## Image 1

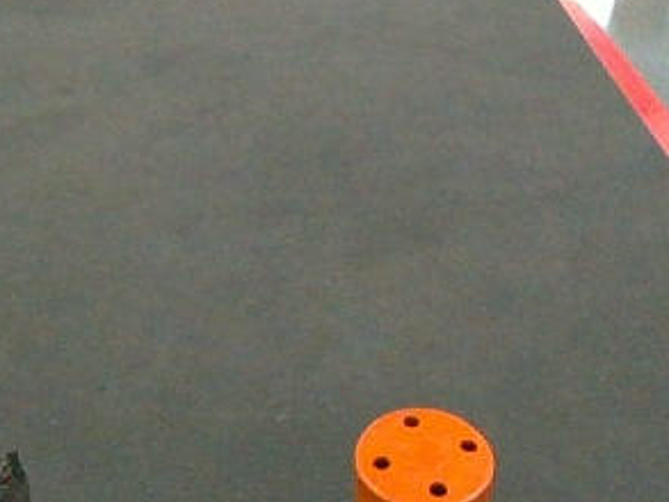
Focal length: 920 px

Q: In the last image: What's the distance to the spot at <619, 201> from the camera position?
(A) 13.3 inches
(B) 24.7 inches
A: B
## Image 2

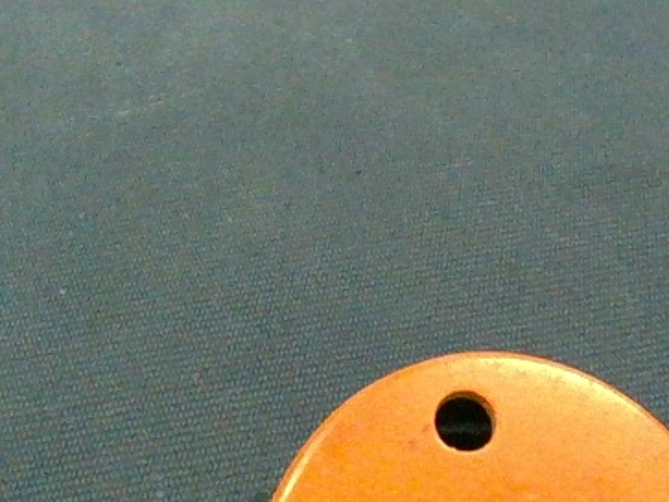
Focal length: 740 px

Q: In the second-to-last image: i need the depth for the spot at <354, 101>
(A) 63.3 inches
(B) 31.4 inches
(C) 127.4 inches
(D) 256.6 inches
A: B
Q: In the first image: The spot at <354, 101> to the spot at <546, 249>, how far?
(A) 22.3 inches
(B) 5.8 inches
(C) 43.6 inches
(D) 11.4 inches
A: D
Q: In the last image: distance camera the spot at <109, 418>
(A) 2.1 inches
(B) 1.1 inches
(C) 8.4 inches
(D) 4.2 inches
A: C
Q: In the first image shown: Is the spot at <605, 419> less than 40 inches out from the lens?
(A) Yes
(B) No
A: A
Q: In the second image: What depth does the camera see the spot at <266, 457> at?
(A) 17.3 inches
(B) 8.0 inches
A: B
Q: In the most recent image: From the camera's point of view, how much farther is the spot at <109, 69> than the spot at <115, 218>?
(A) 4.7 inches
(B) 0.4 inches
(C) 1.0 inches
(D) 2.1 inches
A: D
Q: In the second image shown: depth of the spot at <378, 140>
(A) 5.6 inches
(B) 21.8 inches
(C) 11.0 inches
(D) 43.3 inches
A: C
